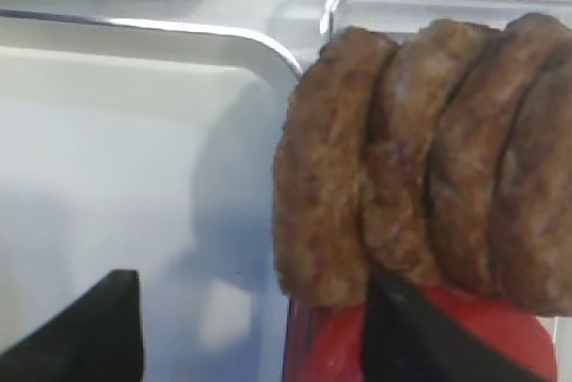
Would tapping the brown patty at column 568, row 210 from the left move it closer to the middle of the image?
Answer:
No.
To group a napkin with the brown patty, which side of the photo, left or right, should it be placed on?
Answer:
Right.
